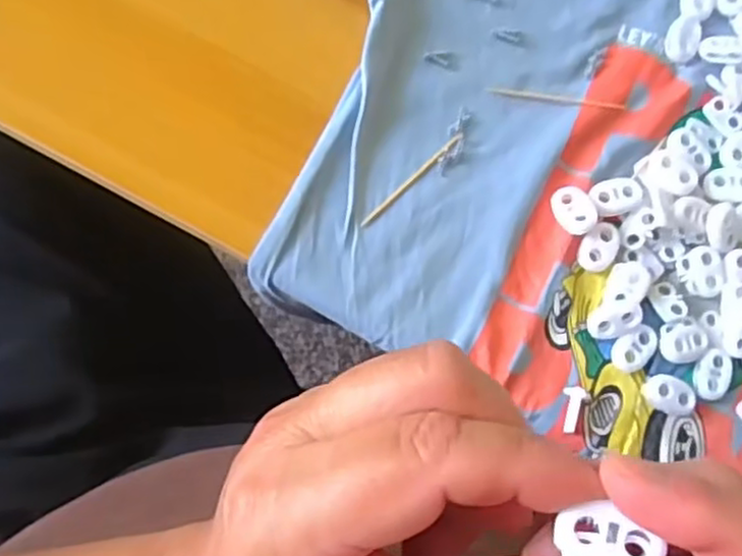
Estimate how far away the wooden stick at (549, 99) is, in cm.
31.6
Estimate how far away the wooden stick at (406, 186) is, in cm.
30.2
